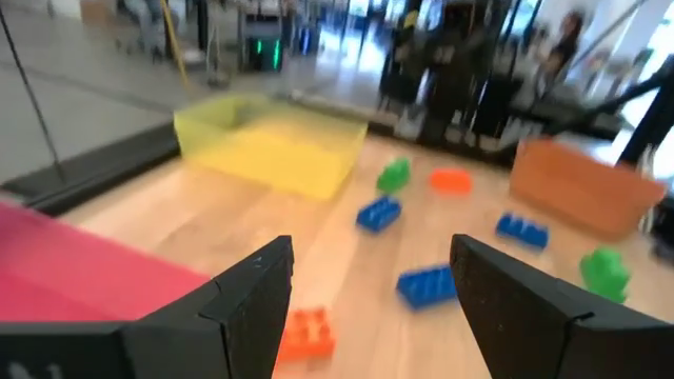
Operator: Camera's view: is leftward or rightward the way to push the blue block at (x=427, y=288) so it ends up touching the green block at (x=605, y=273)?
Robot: rightward
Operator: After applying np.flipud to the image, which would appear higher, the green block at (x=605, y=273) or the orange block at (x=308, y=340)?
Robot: the orange block
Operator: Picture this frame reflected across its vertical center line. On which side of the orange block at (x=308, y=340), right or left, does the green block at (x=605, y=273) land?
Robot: left
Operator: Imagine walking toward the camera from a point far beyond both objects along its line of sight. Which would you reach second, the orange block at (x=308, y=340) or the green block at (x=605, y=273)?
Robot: the orange block
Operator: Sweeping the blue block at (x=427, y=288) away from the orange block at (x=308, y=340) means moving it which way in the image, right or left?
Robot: right
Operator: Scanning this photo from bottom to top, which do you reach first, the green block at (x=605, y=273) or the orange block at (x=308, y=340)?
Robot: the orange block
